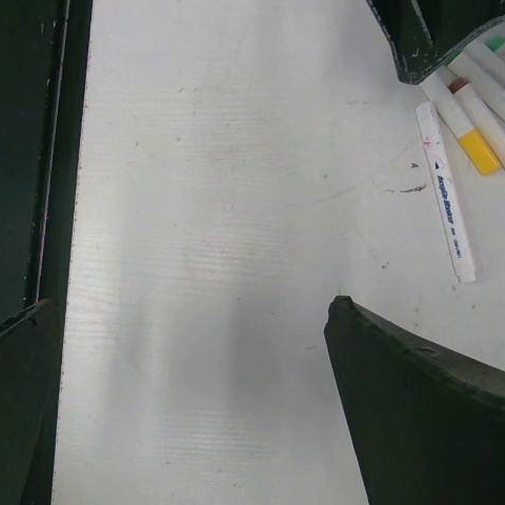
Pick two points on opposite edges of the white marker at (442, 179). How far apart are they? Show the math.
True size ≈ 12.3 cm
Edge pixels: (424, 103), (468, 282)
Apparent size = √((468 - 424)² + (282 - 103)²) = 184 px
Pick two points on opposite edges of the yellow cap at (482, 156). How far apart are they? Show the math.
True size ≈ 3.0 cm
Edge pixels: (467, 134), (492, 171)
Apparent size = √((492 - 467)² + (171 - 134)²) = 45 px
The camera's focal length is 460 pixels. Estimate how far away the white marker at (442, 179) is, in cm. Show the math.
Distance from the camera = focal length · true size / apparent size = 460 · 12.3 / 184 = 30.8 cm
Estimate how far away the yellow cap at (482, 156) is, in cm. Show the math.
Distance from the camera = focal length · true size / apparent size = 460 · 3.0 / 45 = 30.7 cm
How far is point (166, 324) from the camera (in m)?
0.311
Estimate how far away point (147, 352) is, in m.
0.310
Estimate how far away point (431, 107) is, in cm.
30.1
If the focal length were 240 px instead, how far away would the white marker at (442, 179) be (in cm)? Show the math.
Distance from the camera = focal length · true size / apparent size = 240 · 12.3 / 184 = 16.0 cm
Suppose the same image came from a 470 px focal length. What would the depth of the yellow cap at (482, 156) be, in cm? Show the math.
Distance from the camera = focal length · true size / apparent size = 470 · 3.0 / 45 = 31.3 cm
